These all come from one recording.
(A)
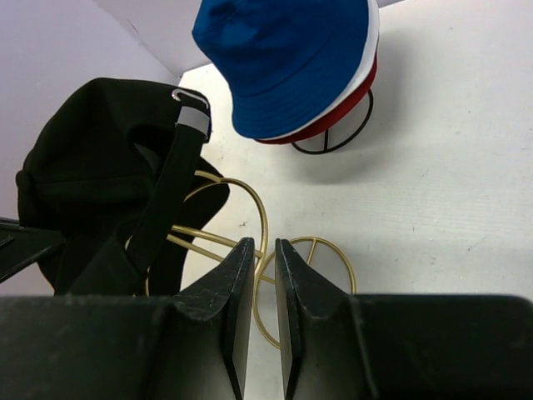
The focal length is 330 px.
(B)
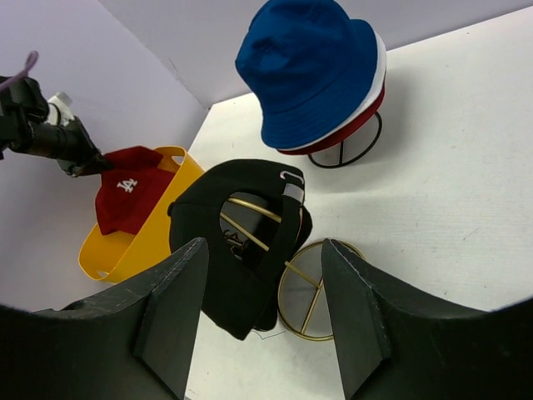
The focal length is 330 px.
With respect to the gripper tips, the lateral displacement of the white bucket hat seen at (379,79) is 16.7 centimeters to the right.
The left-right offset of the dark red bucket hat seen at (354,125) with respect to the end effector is 12.3 centimeters to the right.
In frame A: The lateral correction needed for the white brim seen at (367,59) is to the right.
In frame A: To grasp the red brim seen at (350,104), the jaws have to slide right.
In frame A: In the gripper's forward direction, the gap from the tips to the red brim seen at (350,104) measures 23.1 centimeters.
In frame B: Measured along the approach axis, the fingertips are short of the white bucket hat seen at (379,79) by 34.7 centimeters.
